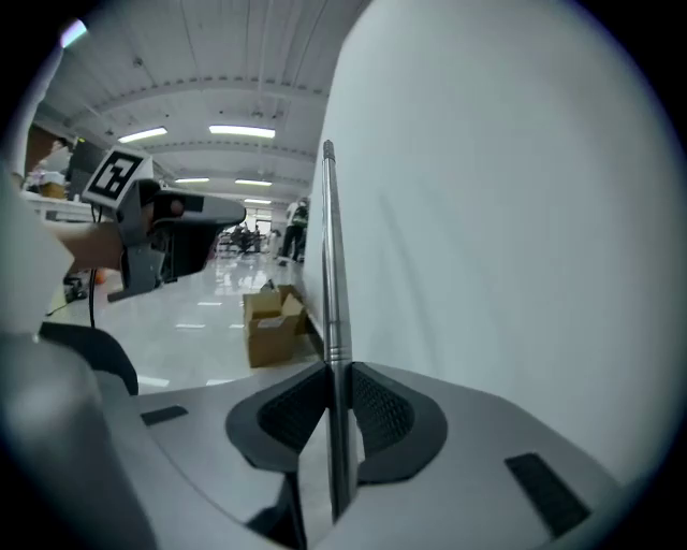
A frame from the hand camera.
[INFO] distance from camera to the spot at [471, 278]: 16.8 centimetres
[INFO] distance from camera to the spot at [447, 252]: 19.9 centimetres
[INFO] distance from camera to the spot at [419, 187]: 23.4 centimetres
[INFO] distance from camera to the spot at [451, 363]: 18.6 centimetres
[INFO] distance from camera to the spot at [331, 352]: 10.8 centimetres
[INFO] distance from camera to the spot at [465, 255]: 17.5 centimetres
